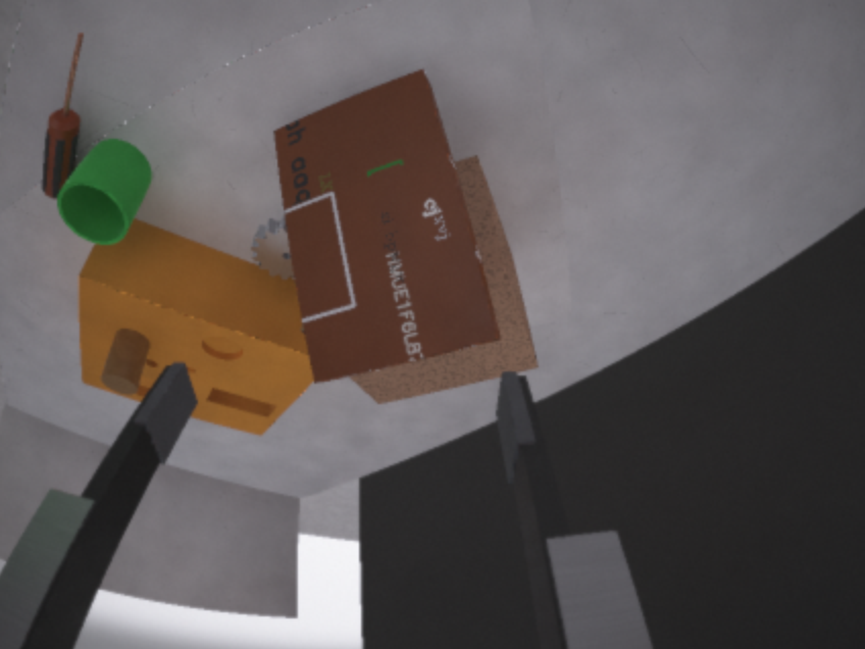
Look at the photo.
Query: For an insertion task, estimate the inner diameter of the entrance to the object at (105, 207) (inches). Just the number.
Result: 1.7
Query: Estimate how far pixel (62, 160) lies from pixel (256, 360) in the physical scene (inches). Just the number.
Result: 7.3
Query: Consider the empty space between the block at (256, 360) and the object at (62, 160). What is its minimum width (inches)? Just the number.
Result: 1.3
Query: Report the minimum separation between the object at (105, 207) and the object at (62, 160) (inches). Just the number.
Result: 0.2
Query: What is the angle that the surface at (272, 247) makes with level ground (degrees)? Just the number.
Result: 0
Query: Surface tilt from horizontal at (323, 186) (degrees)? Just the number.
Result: 60
